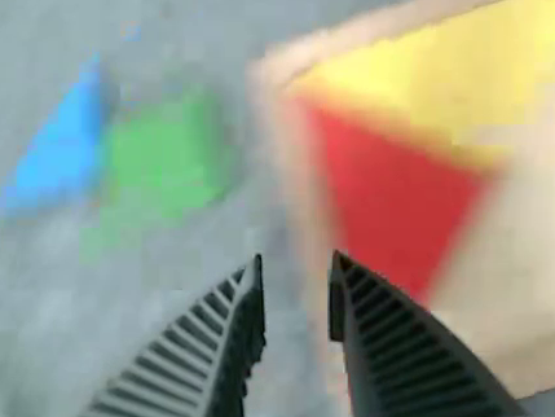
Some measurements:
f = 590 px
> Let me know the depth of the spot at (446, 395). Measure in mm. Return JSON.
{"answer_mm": 82}
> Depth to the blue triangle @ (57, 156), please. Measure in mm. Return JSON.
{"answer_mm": 176}
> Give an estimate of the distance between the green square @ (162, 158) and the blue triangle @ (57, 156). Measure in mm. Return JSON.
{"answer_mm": 31}
